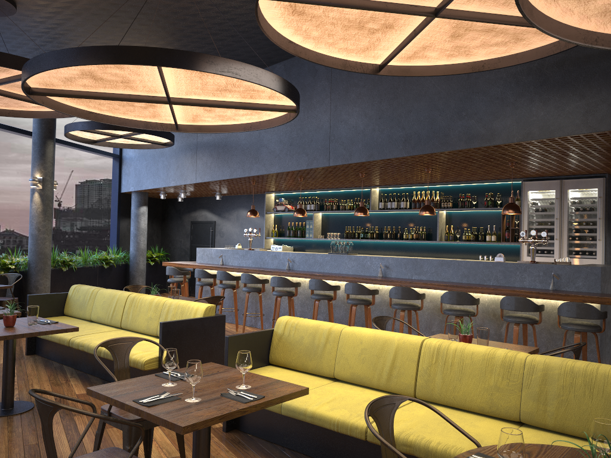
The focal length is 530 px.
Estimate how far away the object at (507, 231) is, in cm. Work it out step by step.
Endpoints: (507, 220), (507, 242)
True size ≈ 36.4 cm
Apparent size = 242 - 220 = 22 px
Distance = focal length × true size / apparent size = 530 × 36.4 / 22 = 876.9 cm
